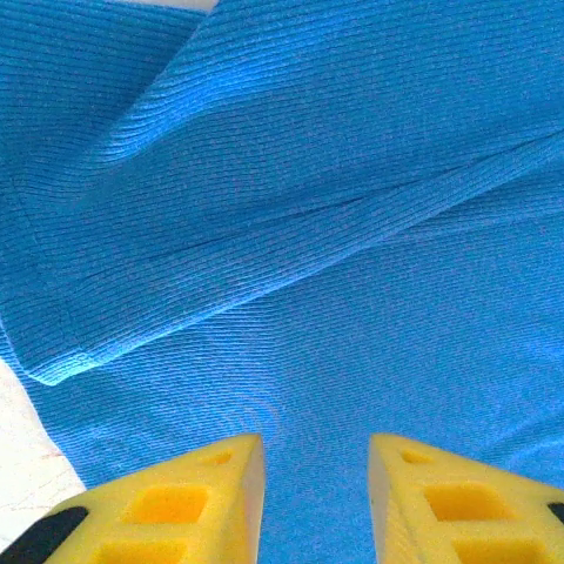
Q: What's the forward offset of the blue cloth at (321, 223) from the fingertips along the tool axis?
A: 0.059 meters.
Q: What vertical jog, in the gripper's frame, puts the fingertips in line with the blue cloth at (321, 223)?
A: Up by 0.029 meters.
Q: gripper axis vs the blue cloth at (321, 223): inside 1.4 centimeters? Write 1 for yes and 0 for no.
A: 0
